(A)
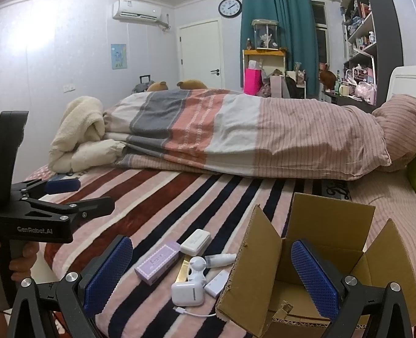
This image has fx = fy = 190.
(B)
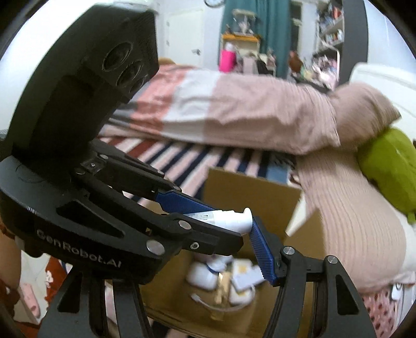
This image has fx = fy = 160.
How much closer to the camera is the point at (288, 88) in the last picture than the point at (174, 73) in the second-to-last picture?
281.0 centimeters
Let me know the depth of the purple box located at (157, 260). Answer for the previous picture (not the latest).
~30.5 centimeters
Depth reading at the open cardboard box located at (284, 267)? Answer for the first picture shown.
~25.0 centimeters
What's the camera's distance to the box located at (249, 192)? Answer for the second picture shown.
~19.8 centimeters
